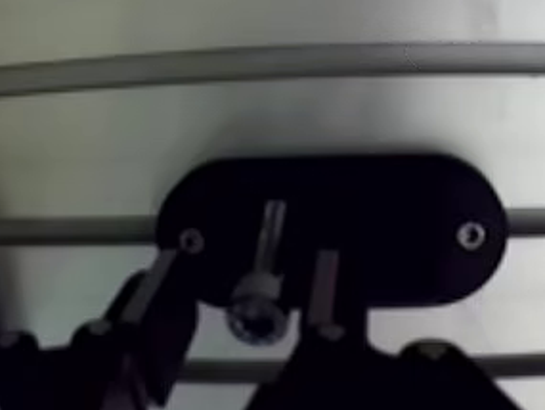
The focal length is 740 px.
Operator: What's the depth of pixel (85, 307) in this frame (mm)?
Robot: Approx. 243 mm.
Operator: Please compute the straight-line distance between pixel (43, 313) and pixel (25, 56). (Unit: mm)
Robot: Approx. 87 mm.
Operator: Camera-to-pixel (6, 115) range (mm)?
Robot: Approx. 226 mm.
Operator: What's the depth of pixel (461, 288) in this frame (mm)?
Robot: Approx. 209 mm.
Operator: Which sits closer to the camera, pixel (43, 313) or pixel (337, 43), in this frame?
Robot: Pixel (337, 43).
Operator: How far apart, point to point, are pixel (85, 307) and pixel (337, 43) (mm)?
Robot: Approx. 121 mm.
Operator: What's the range from the camera to pixel (25, 56) (mm)?
Robot: Approx. 219 mm.
Operator: Estimate the true distance between pixel (92, 89) and pixel (6, 115). (Unit: mm)
Robot: Approx. 32 mm.
